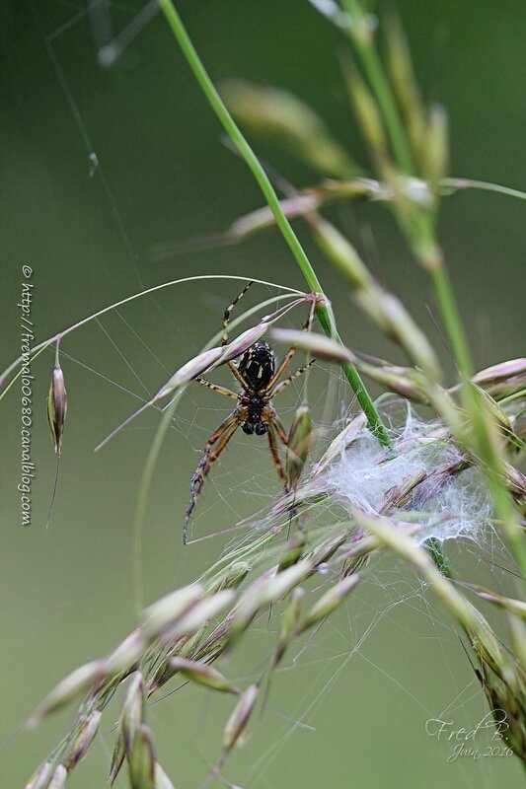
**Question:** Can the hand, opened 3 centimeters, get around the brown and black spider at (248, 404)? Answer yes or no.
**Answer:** Yes.

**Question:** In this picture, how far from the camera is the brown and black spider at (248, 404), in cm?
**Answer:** 15 centimeters.

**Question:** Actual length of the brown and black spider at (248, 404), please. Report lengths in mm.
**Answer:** 33 millimeters.

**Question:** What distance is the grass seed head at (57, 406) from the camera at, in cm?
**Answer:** 12 centimeters.

